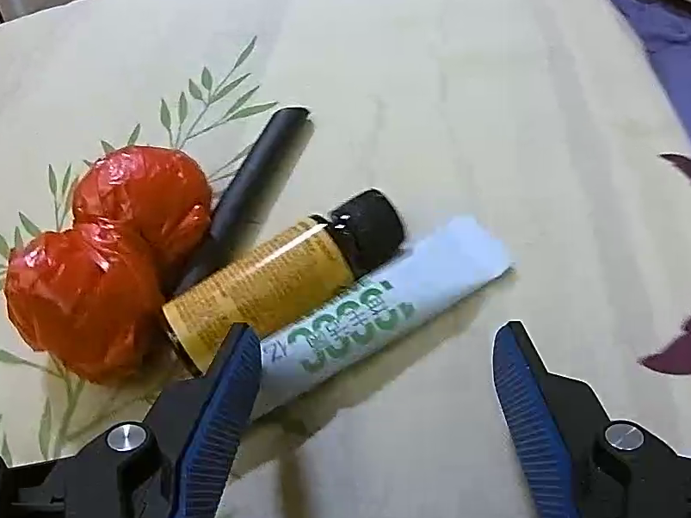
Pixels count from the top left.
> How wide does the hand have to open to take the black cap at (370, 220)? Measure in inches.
0.6 in.
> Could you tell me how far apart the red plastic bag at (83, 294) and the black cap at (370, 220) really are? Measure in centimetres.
7.9 cm.
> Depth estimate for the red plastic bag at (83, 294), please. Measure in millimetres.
117 mm.
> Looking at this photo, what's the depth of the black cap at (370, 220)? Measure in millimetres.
146 mm.
